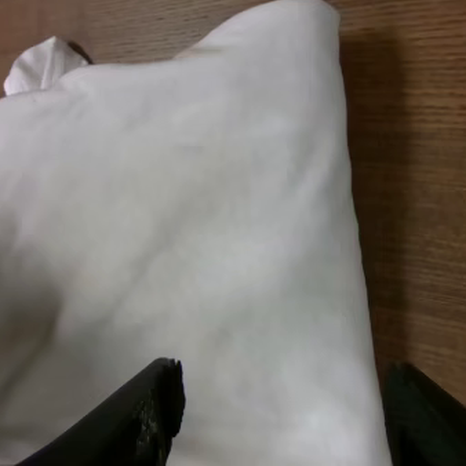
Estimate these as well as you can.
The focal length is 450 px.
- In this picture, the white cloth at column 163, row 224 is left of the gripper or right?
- To grasp the white cloth at column 163, row 224, the jaws have to slide left.
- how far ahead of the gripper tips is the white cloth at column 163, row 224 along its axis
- Projected onto the approach axis, the distance from the fingertips to the white cloth at column 163, row 224 comes to 11.6 cm.
